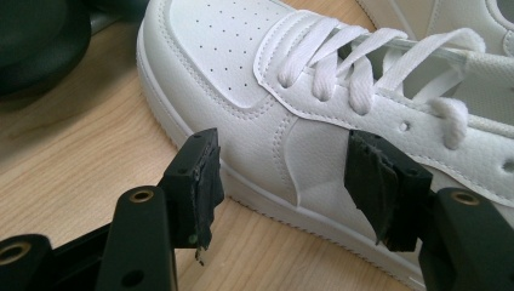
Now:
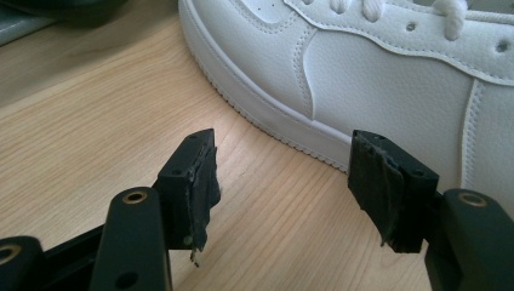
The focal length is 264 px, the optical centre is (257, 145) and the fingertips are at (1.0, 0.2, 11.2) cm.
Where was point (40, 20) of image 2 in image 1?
out of view
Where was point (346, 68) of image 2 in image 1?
[332, 159]
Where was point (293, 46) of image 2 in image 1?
[272, 135]
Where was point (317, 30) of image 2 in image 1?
[297, 119]
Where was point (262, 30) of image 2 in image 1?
[235, 115]
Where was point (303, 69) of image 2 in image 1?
[284, 160]
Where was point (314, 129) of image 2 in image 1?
[300, 214]
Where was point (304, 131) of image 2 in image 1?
[289, 214]
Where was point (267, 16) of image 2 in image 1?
[239, 98]
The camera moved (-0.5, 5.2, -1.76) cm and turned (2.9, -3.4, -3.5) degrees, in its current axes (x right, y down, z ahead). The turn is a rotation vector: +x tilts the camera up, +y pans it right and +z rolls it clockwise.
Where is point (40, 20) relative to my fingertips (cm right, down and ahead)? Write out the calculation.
Match in image 1: out of view, so can't triangulate
Depth by eye ≈ 16.2 cm
Right of the camera ≈ -13.4 cm
Down from the camera ≈ -7.8 cm
From the fingertips = (right, down, depth) - fingertips = (-13.4, -7.8, 16.2) - (1.0, 0.2, 11.2) = (-14.4, -8.0, 5.0) cm
Between the fingers? no
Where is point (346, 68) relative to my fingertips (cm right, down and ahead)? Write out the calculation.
Match in image 1: (332, 159)
Lens distortion: small
Corrected for the turn = (332, 159) rotated by (-2.9, 3.4, 3.5) degrees = (348, 178)
Parallax in y = 178 - 68 = 110 px
Pixels from centre = 178 - 145 = 33 px
Depth = (focal length * move down - pixels from centre * move ahead) / parallax = (264 * 5.2 - 33 * (-1.76)) / 110 = (1372.8 - (-58.08)) / 110 = 1430.88 / 110 = 13.0 cm
Right of the camera = (x - centre x) * depth / focal length = (346 - 257) * 13.0 / 264 = 4.4 cm
Down from the camera = (y - centre y) * depth / focal length = (68 - 145) * 13.0 / 264 = -3.8 cm
From the fingertips = (right, down, depth) - fingertips = (4.4, -3.8, 13.0) - (1.0, 0.2, 11.2) = (3.4, -4.0, 1.8) cm
Between the fingers? no
